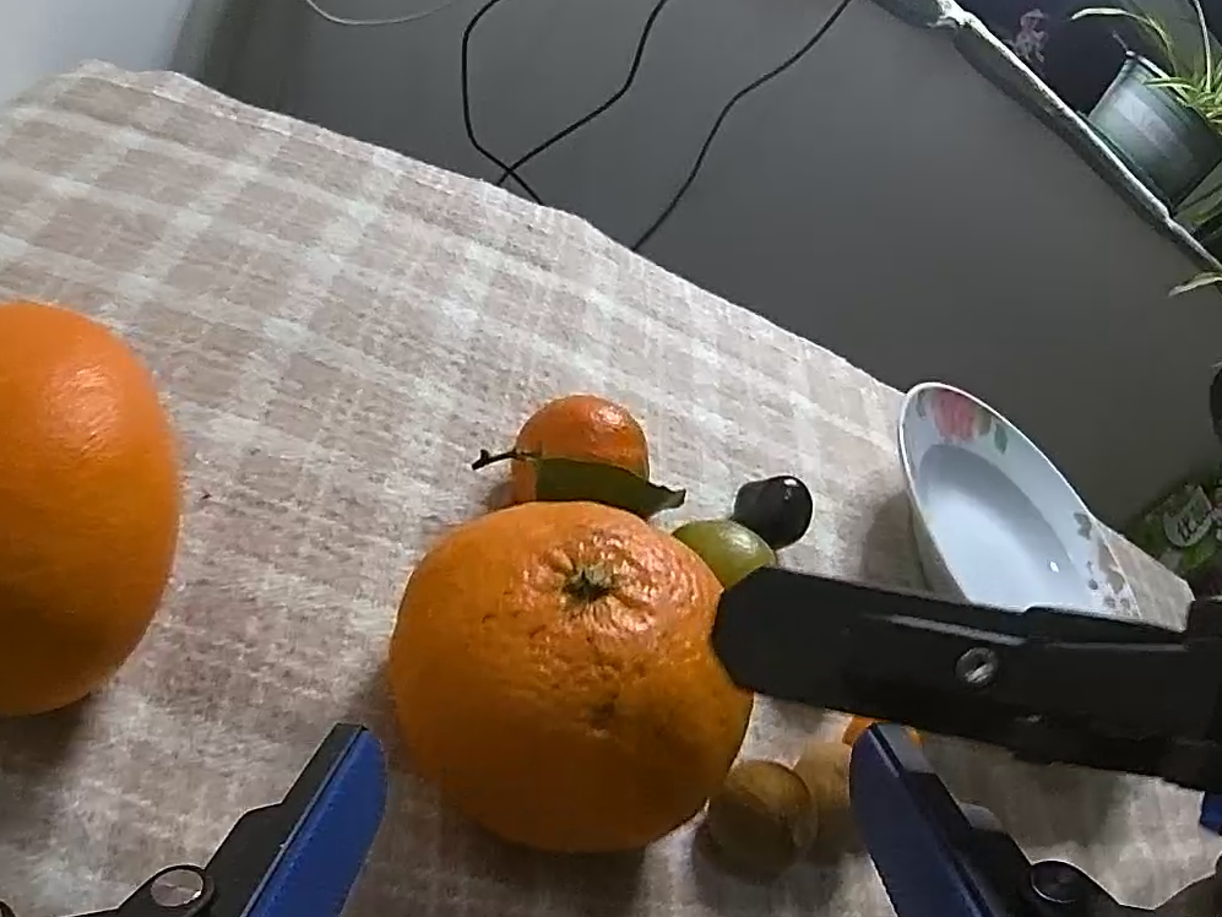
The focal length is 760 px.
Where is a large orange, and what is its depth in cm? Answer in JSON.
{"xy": [564, 694], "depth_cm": 12.5}
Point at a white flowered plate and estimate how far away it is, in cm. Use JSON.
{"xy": [1006, 533], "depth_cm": 34.0}
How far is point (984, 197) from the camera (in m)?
0.566
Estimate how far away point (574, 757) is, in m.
0.125
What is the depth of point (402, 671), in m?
0.136
